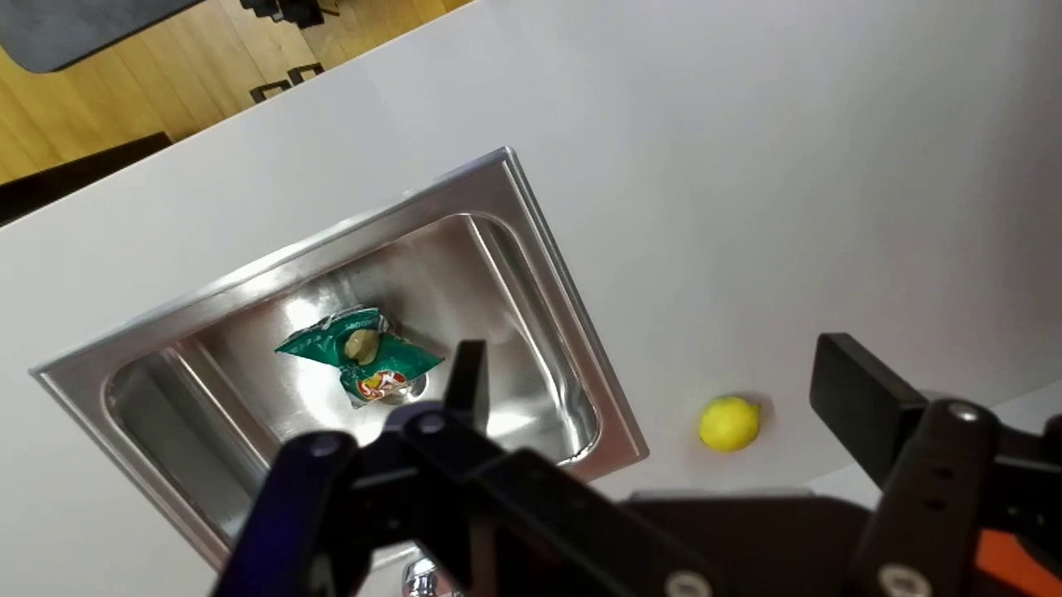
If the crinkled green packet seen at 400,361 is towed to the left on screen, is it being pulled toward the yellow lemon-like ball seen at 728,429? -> No
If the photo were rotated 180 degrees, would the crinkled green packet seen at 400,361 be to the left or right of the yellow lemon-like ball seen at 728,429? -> Right
